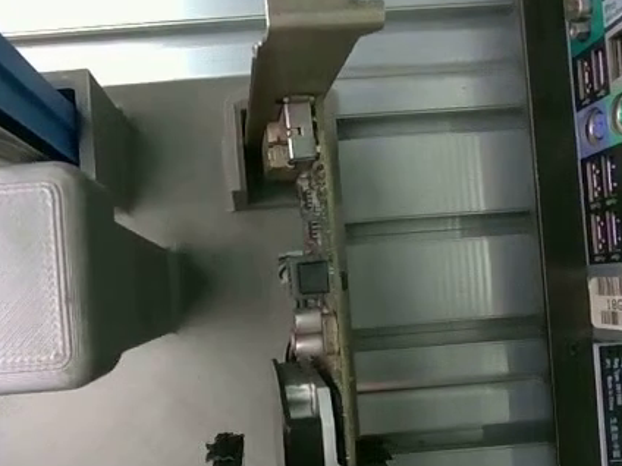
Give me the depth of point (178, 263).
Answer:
20.7 cm
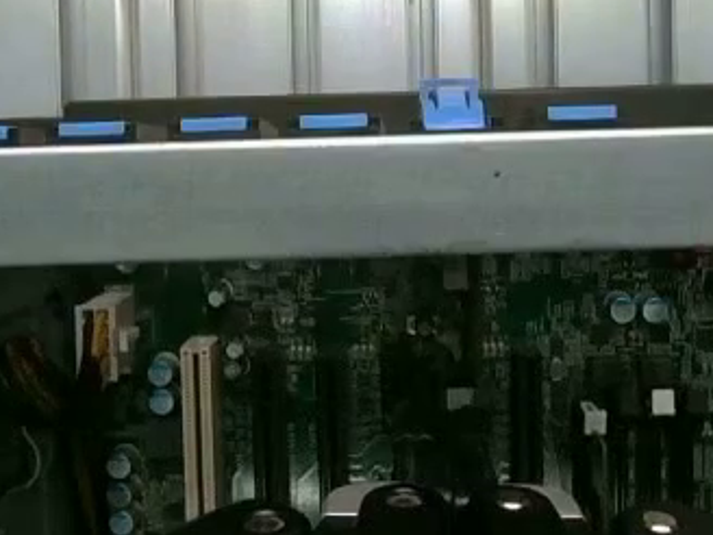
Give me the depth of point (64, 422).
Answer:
22.2 cm
